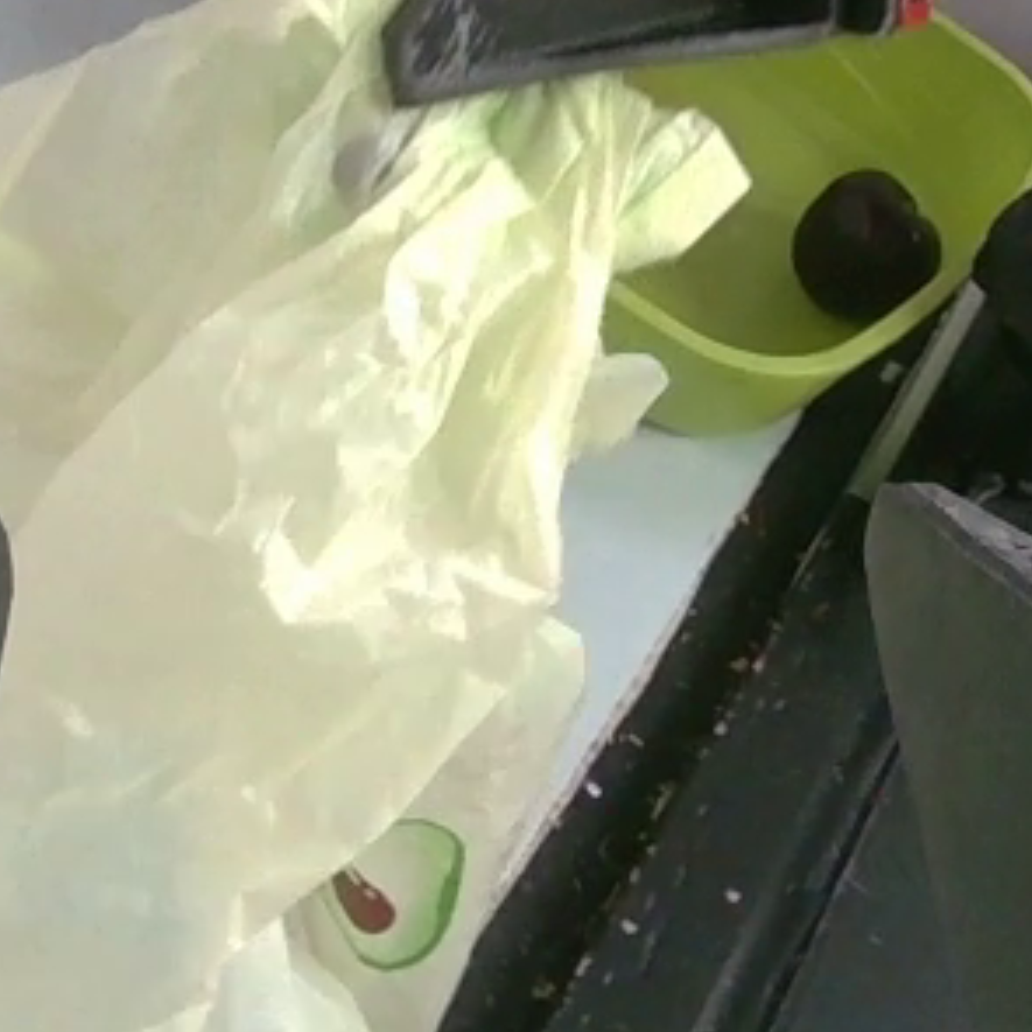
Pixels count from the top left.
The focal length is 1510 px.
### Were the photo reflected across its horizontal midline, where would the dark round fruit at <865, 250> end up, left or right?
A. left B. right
B.

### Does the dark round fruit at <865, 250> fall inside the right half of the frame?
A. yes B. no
A.

